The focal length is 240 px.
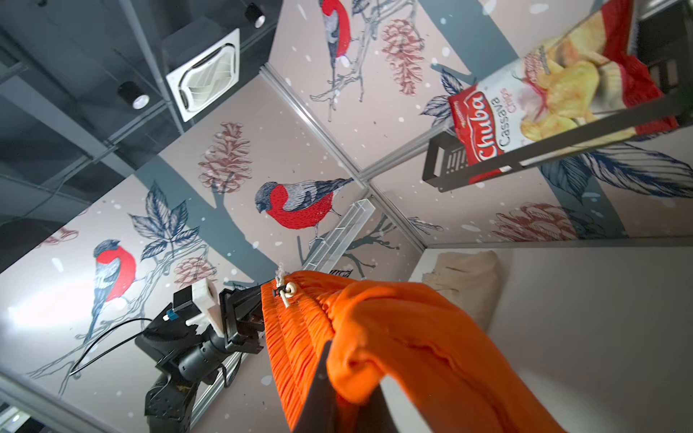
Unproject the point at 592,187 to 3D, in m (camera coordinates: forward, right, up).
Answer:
(0.538, 0.548, 0.053)

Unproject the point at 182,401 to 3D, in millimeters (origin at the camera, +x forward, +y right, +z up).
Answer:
(391, -263, -285)

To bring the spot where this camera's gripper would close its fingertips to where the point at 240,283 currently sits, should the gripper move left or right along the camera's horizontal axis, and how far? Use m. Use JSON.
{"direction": "left", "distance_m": 0.344}

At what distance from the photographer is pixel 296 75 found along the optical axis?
2.812ft

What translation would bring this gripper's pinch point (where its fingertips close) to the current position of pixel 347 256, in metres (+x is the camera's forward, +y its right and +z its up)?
(0.878, 0.010, -0.113)

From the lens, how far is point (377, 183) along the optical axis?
40.12 inches

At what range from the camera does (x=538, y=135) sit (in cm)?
38.7

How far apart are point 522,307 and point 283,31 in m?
0.990

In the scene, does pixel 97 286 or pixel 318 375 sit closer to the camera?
pixel 318 375

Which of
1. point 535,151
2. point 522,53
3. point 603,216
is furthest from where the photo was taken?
point 603,216

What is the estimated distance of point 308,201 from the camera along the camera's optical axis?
93.3 centimetres

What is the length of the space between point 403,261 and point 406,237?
100 millimetres

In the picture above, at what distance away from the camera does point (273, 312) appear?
26.5cm

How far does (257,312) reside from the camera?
395 mm

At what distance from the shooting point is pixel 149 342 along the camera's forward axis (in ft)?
1.224

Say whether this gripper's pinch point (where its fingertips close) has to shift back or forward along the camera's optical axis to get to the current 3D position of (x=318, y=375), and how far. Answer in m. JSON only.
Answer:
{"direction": "back", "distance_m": 0.021}

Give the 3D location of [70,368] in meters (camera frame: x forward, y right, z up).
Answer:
(0.608, -0.688, -0.365)

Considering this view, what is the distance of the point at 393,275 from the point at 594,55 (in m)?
0.870

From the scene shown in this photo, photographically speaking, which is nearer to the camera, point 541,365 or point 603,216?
point 541,365

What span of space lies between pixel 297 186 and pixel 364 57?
18.13 inches

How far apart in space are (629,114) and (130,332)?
1086mm

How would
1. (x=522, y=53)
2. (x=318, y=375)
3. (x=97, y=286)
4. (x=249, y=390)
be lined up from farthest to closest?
1. (x=249, y=390)
2. (x=97, y=286)
3. (x=522, y=53)
4. (x=318, y=375)

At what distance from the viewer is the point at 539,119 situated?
0.386 m

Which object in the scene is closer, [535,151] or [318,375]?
[318,375]

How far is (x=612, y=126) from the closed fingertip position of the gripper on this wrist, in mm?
438

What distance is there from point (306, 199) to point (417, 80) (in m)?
0.527

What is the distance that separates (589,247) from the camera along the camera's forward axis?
0.577 meters
